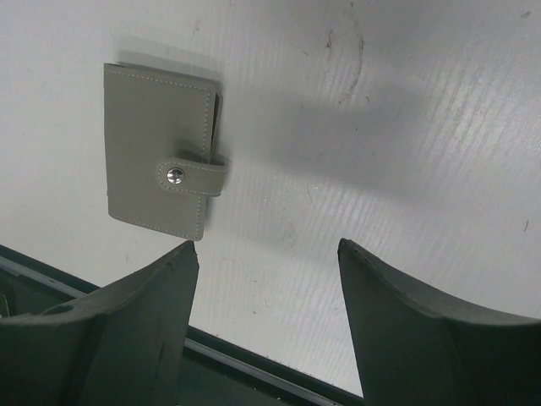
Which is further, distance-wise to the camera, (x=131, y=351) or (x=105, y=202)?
(x=105, y=202)

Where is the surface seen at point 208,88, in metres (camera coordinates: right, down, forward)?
(-0.036, -0.068, 0.187)

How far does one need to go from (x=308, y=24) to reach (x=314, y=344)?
213 millimetres

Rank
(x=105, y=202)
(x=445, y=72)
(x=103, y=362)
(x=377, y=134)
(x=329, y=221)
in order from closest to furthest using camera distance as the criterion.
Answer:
(x=103, y=362), (x=445, y=72), (x=377, y=134), (x=329, y=221), (x=105, y=202)

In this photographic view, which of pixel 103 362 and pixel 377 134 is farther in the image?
pixel 377 134

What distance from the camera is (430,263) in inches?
7.78

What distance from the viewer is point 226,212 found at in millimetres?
228

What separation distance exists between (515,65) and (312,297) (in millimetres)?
174

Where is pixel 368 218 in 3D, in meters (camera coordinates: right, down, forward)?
(0.058, 0.007, 0.199)

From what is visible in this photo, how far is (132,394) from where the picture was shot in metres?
0.08

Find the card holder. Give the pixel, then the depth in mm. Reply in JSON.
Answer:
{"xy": [161, 161], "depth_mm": 190}

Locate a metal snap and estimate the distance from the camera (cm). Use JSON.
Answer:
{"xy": [175, 174], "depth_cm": 19.2}

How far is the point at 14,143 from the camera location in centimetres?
26.5

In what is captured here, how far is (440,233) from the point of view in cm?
18.9

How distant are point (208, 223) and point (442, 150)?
15.5cm

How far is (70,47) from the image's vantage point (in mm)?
217

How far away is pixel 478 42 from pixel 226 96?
13.2cm

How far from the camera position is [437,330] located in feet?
0.20

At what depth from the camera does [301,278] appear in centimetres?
22.9
